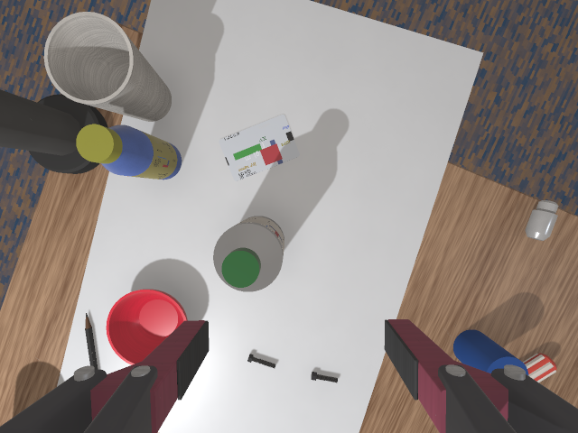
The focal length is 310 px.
<question>At what distance from the camera does the bottle near (x=248, y=253) appear, in metres? Reply in plain English.</question>
<answer>It's 0.240 metres away.</answer>
<question>Work out how far the bowl near (x=142, y=323) is from the camera's viewpoint. Answer in metres. Reply in plain English.</question>
<answer>That's 0.384 metres.</answer>
<question>Tell me the distance from the viewpoint to the bolt near (x=260, y=361). Answer in metres. Reply in plain English.</question>
<answer>0.383 metres or so.</answer>
<question>Give me the depth of the plug near (x=542, y=220). Answer in metres. Reply in plain English.</question>
<answer>The plug near (x=542, y=220) sits about 0.354 metres away.</answer>
<question>Of the surface at (x=295, y=43) and the surface at (x=564, y=100), which one is farther from the camera? Reply in plain English.</question>
<answer>The surface at (x=564, y=100), by depth.</answer>
<question>How much extra distance from the camera does the surface at (x=515, y=8) have compared with the cylinder near (x=483, y=352), in metres? Reply in plain English.</question>
<answer>The gap is 0.844 metres.</answer>
